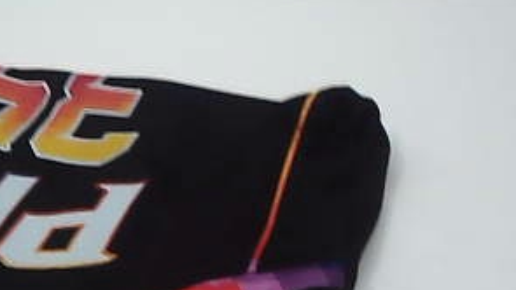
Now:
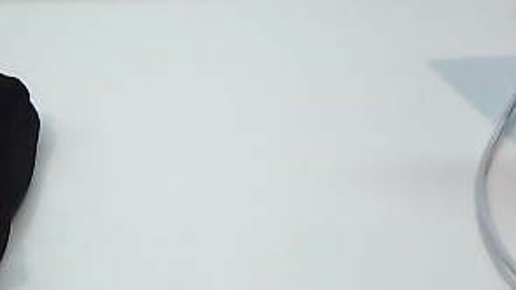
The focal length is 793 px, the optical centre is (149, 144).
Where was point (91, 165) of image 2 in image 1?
[442, 203]
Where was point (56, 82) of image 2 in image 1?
[402, 92]
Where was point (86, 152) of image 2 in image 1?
[436, 186]
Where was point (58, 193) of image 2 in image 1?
[406, 231]
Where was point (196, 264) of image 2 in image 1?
out of view
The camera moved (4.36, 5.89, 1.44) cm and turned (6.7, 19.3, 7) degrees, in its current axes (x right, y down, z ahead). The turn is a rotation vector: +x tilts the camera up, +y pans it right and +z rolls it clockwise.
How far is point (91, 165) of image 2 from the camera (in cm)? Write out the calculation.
Match in image 1: (442, 203)
Lens distortion: small
Without the rotation = (442, 203) rotated by (-6.7, -19.3, -7) degrees = (175, 273)
Shift in y = 273 − 165 = 108 px
Pixels from centre = 273 − 144 = 129 px
Depth = (focal length × move down − pixels from centre × move ahead) ÷ shift = (793 × 5.89 − 129 × 1.44) ÷ 108 = (4670.77 − 185.76) ÷ 108 = 4485.01 ÷ 108 = 41.5 cm
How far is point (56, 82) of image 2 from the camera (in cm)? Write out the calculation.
Match in image 1: (402, 92)
Lens distortion: small
Without the rotation = (402, 92) rotated by (-6.7, -19.3, -7) degrees = (125, 173)
Shift in y = 173 − 82 = 91 px
Pixels from centre = 173 − 144 = 29 px
Depth = (focal length × move down − pixels from centre × move ahead) ÷ shift = (793 × 5.89 − 29 × 1.44) ÷ 91 = (4670.77 − 41.76) ÷ 91 = 4629.01 ÷ 91 = 50.9 cm
